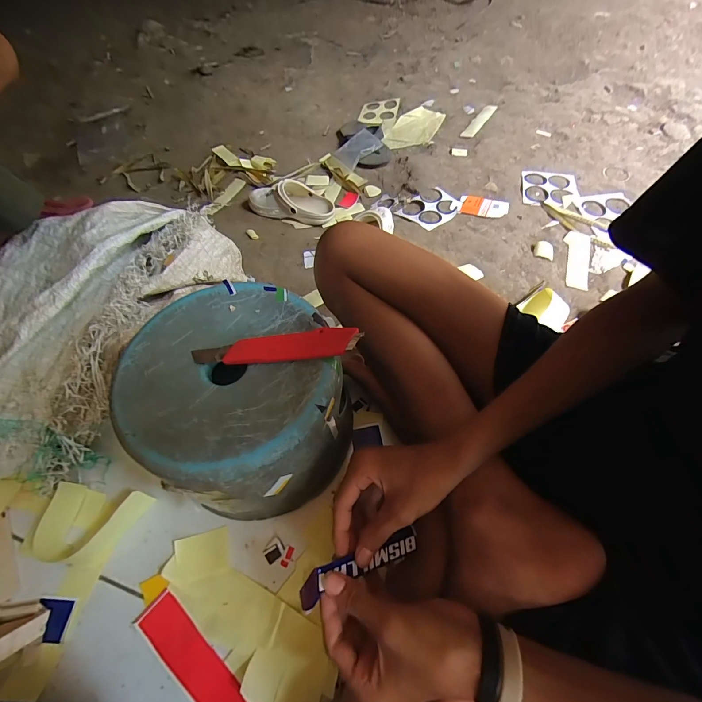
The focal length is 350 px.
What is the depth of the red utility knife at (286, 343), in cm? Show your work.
Edge pixels: (192, 355), (358, 339)
True size across the line of sight ≈ 17.1 cm
Size in the image = √((358 - 192)² + (355 - 339)²) = 167 px
Distance from the camera = focal length × true size / size in the image = 350 × 17.1 / 167 = 35.8 cm
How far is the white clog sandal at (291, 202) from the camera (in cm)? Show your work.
Edge pixels: (249, 193), (334, 209)
True size across the line of sight ≈ 23.8 cm
Size in the image = √((334 - 249)² + (209 - 193)²) = 86 px
Distance from the camera = focal length × true size / size in the image = 350 × 23.8 / 86 = 96.9 cm
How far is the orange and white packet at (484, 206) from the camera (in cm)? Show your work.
Edge pixels: (460, 203), (508, 211)
True size across the line of sight ≈ 12.0 cm
Size in the image = √((508 - 460)² + (211 - 203)²) = 49 px
Distance from the camera = focal length × true size / size in the image = 350 × 12.0 / 49 = 85.7 cm
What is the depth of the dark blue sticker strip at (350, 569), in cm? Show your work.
Edge pixels: (300, 597), (415, 532)
True size across the line of sight ≈ 12.5 cm
Size in the image = √((415 - 300)² + (597 - 532)²) = 132 px
Distance from the camera = focal length × true size / size in the image = 350 × 12.5 / 132 = 33.1 cm
